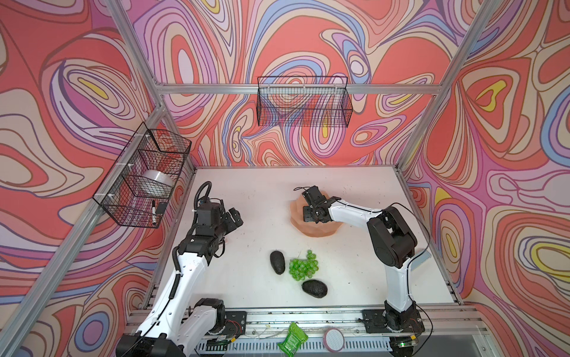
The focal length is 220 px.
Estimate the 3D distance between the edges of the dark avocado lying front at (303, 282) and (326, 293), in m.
0.089
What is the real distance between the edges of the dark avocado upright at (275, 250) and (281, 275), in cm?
9.6
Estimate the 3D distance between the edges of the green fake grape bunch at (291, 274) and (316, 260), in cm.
11.4
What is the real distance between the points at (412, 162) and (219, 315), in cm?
114.6
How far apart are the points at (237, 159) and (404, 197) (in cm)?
90.9
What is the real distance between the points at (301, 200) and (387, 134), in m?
0.582
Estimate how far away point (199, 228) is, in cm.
59.8
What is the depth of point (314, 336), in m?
0.734
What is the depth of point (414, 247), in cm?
56.5
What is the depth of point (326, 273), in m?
0.866
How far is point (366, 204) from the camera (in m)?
1.083
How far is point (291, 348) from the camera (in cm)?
68.9
